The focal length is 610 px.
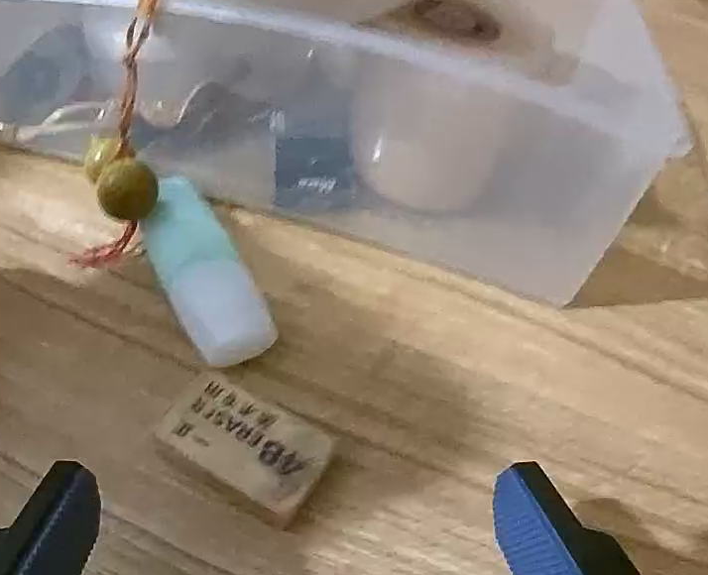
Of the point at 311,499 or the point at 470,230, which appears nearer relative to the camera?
the point at 311,499

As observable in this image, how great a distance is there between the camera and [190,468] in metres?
0.14

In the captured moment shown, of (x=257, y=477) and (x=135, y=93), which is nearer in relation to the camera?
(x=257, y=477)

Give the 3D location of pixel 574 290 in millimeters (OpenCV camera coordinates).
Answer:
(70, 1, 186)

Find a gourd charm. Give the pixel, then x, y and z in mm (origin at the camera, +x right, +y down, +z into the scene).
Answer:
(125,180), at (-65, -31, 166)

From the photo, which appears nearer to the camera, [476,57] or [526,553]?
[526,553]

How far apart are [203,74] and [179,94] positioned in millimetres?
12

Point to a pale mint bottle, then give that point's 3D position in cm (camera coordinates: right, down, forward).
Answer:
(208, 280), at (-3.9, -0.2, 16.3)

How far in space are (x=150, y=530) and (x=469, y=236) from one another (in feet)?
0.40

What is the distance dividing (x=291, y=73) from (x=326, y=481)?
0.10m

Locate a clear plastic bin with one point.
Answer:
(600, 191)

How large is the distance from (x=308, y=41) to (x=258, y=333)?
0.08 m

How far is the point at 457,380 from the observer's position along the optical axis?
0.17 meters

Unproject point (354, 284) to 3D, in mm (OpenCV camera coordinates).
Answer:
(0, -1, 187)

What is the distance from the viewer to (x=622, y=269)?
21.0 centimetres

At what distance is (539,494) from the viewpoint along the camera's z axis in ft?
0.33

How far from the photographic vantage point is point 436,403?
16.3 cm

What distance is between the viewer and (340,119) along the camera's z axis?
0.16 metres

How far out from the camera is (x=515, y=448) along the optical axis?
157 millimetres

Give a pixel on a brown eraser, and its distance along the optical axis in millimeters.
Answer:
(248, 449), 136 millimeters

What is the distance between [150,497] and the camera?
13.4cm
